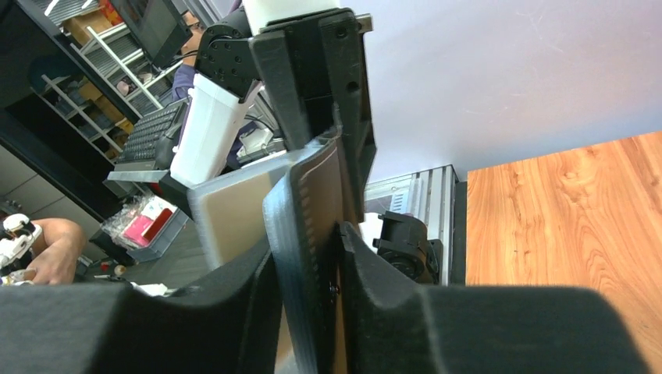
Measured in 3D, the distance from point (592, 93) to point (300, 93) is fifty-eight centimetres.
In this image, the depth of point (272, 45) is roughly twenty centimetres.
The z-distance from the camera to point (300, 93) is twenty-one centimetres.
